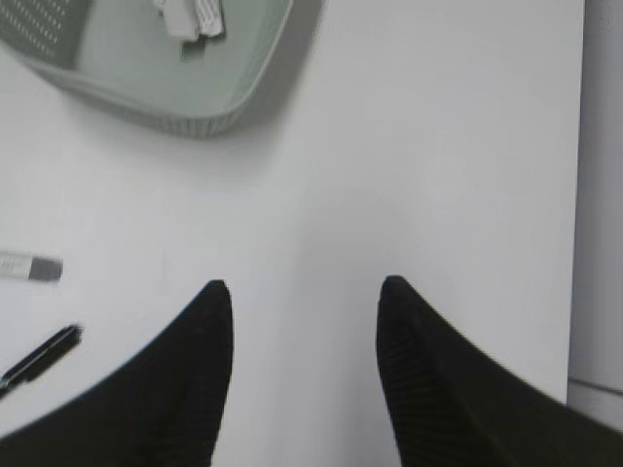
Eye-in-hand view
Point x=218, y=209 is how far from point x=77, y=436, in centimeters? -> 28.4 cm.
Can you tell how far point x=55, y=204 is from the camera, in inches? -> 12.4 in.
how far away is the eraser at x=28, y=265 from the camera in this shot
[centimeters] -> 30.0 cm.
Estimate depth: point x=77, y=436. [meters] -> 0.060 m.
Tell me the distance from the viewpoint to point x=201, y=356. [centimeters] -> 8.9 cm.
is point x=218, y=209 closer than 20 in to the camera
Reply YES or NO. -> YES.
